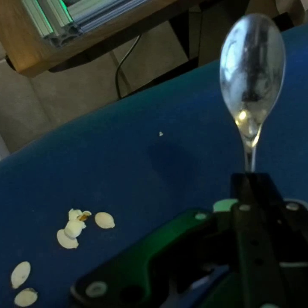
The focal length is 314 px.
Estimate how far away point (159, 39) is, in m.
1.093
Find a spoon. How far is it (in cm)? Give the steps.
Position in the image: (252, 68)
Edges: (221, 92), (280, 92)
Size in the image = 280 - 221 = 59 px
True size ≈ 3.2 cm
Distance from the camera = focal length × true size / size in the image = 314 × 3.2 / 59 = 17.0 cm
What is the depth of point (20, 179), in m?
0.266
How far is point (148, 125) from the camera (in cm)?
26.6
